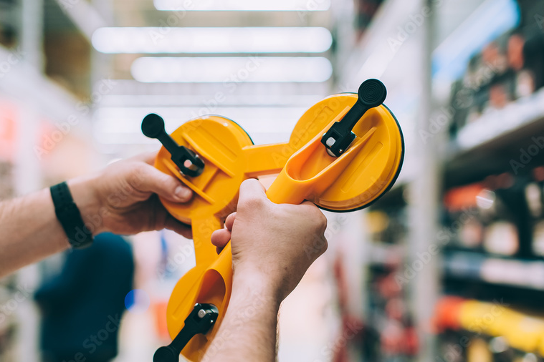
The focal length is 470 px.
What's the depth of the black pump lever @ x=352, y=116 in this frame?
Answer: 15 inches
Does a 2 inches opening suffice to grasp the wristwatch across its width?
Answer: yes
Is it the yellow suction cup lifter or the wristwatch that's farther from the camera?
Answer: the wristwatch
Quick question, how long is the yellow suction cup lifter?
Answer: 12 inches
